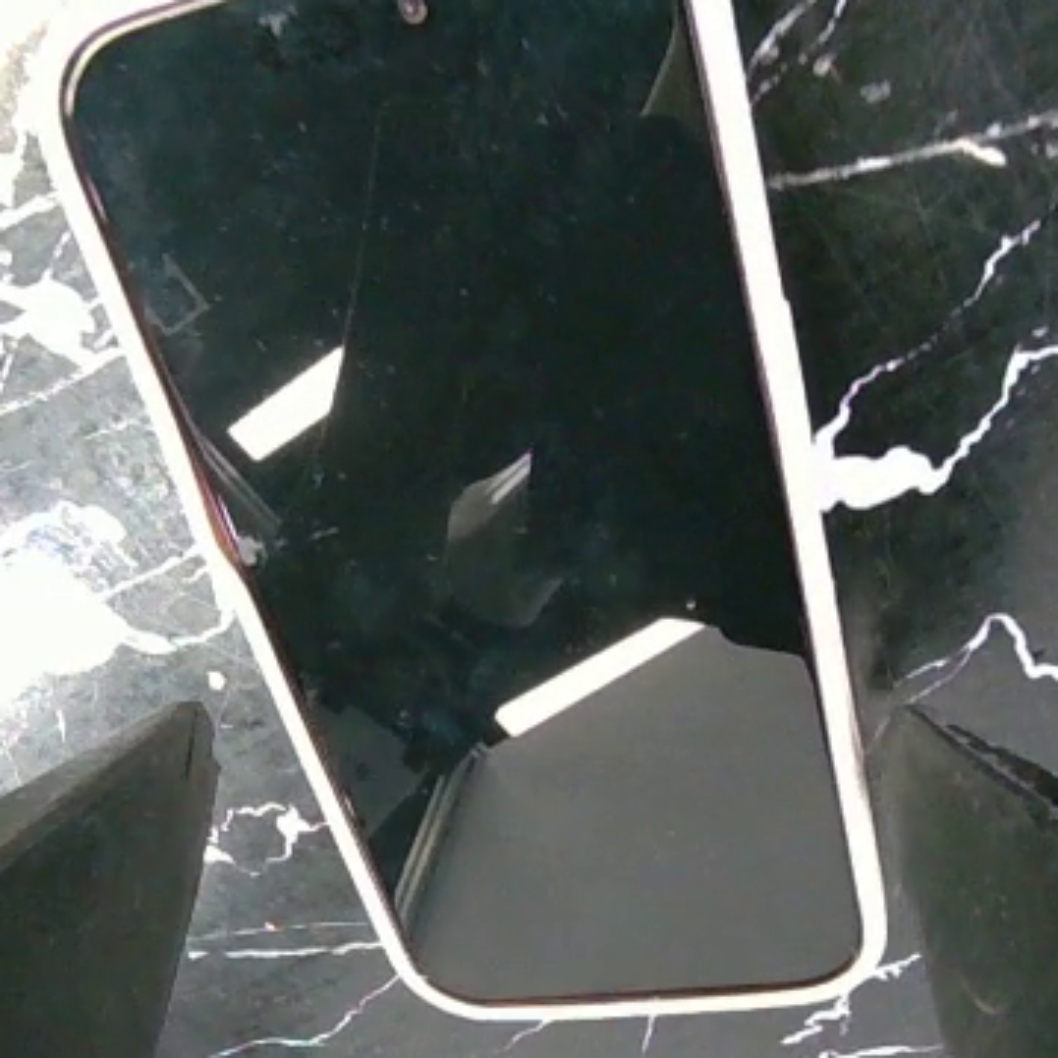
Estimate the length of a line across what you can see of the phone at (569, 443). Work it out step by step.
Physical span ≈ 7.8 cm
Endpoints: (192, 515), (803, 399)
Span in the image = sqrt((803 - 192)^2 + (515 - 399)^2) = 622 px
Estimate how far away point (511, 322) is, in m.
0.13
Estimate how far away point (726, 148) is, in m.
0.12
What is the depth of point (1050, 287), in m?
0.13
